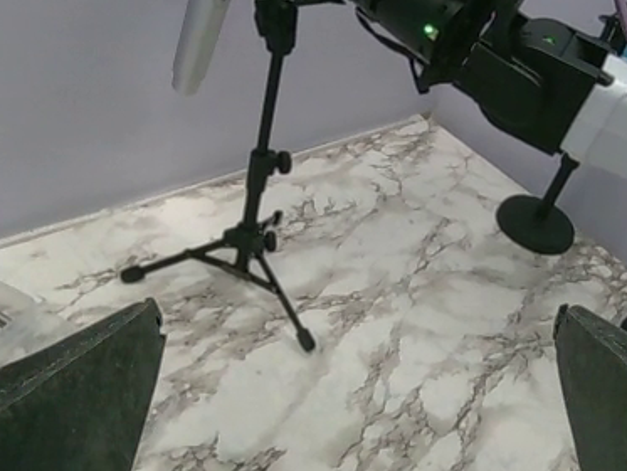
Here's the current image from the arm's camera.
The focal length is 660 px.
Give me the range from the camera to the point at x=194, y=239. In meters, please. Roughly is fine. roughly 0.73 m
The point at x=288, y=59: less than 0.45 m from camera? nope
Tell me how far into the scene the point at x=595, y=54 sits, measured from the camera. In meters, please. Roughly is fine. roughly 0.39 m
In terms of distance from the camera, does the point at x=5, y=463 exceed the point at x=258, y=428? nope
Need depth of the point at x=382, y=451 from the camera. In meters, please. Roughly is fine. roughly 0.57 m
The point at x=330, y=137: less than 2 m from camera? yep
